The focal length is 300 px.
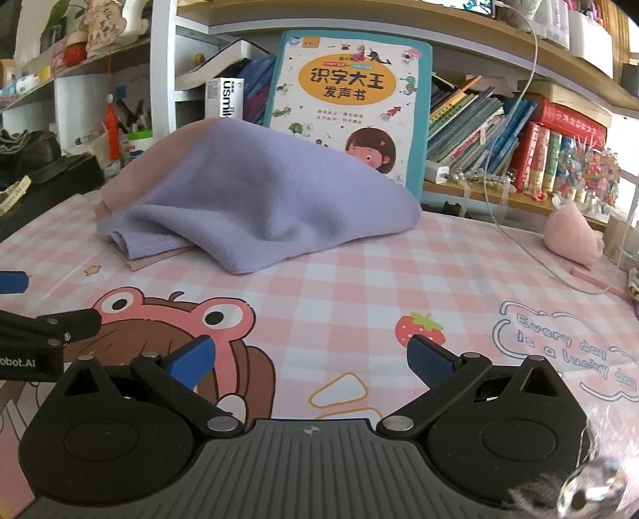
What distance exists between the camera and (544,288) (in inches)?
9.96

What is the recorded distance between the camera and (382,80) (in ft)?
1.205

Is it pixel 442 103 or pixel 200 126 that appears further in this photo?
pixel 442 103

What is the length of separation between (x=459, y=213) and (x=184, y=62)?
0.582m

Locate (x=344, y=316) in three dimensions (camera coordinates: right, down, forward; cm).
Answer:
(2.5, 3.6, 21.3)

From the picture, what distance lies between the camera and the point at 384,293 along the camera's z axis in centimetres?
24.0

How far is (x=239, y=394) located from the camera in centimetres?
15.2

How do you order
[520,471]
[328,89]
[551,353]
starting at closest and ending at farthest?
[520,471], [551,353], [328,89]

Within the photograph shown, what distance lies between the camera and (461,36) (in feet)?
1.161

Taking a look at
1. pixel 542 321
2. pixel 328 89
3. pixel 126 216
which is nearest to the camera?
pixel 542 321

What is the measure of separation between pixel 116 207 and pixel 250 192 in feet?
0.692

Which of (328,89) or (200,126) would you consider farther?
(328,89)

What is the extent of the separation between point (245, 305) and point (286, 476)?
183mm

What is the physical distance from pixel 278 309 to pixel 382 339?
7.9cm

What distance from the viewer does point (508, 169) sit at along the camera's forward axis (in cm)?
45.0

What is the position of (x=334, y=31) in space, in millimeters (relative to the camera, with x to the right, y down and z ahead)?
(40, -372, 364)

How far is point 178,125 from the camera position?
456mm

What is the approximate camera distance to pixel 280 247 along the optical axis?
27.1 cm

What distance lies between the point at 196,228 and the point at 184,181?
9.1cm

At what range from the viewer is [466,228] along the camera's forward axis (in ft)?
1.211

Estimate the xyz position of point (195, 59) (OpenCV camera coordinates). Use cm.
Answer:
(-23.9, -43.3, 48.1)

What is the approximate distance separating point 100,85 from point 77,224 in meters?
0.597

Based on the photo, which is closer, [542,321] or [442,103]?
[542,321]
